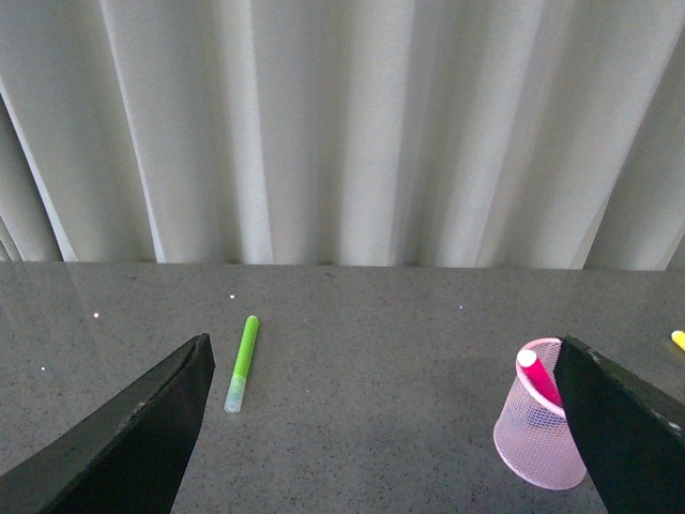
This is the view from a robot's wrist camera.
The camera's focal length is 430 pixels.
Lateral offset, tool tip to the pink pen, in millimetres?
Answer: 152 mm right
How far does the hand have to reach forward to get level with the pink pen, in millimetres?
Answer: 185 mm
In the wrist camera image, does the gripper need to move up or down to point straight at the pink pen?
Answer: Down
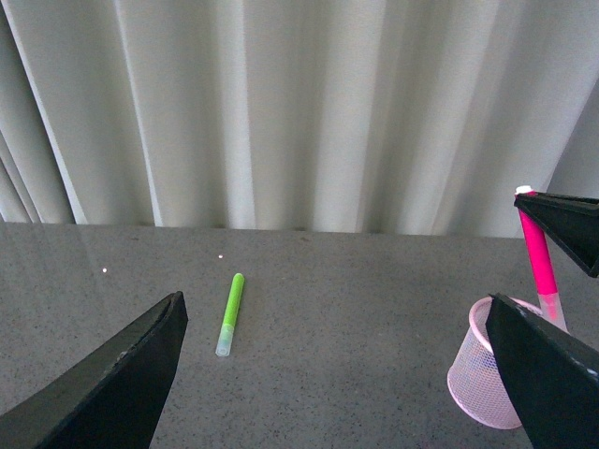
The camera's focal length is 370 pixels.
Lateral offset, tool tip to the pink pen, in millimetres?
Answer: 175 mm right
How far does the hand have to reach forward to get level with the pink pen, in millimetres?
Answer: 166 mm
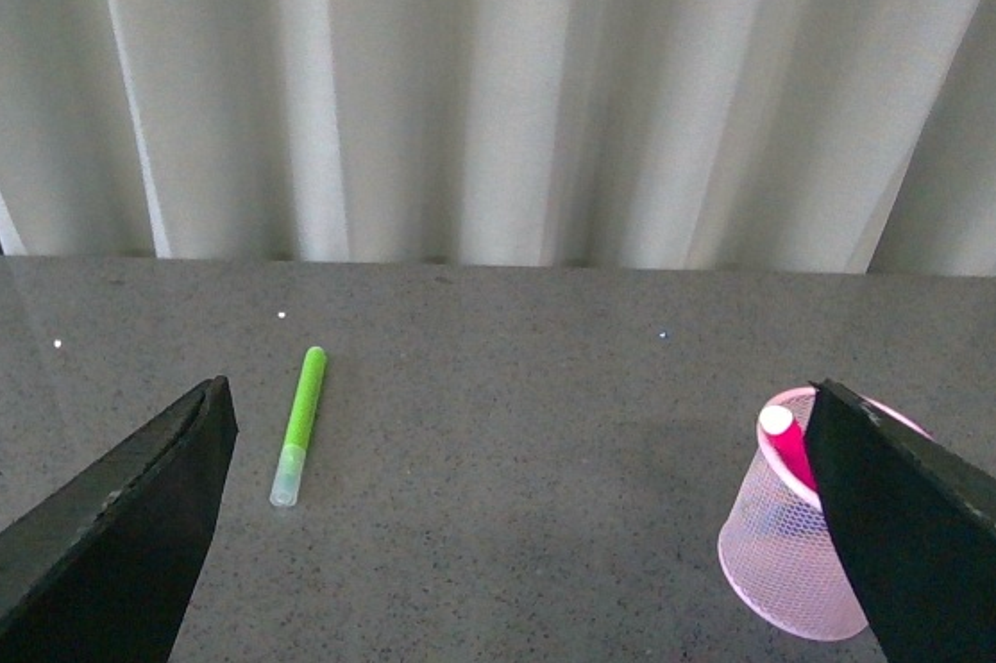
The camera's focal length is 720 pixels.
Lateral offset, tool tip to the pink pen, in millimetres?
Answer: 158 mm right
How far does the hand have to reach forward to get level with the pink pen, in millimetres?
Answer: 182 mm
